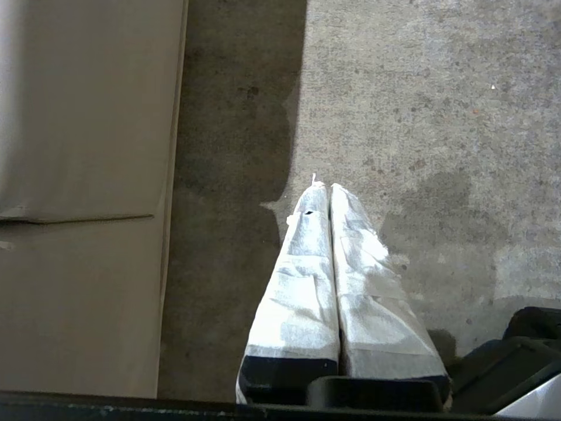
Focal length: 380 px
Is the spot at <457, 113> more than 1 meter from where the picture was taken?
No
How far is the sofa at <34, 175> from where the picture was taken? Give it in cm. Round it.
19 centimeters from the camera.
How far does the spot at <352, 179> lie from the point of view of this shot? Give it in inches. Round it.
22 inches.
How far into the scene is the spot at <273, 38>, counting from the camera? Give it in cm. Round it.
The depth is 57 centimeters.
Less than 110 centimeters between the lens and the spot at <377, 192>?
Yes
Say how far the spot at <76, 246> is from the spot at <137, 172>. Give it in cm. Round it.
Straight line: 9 centimeters.
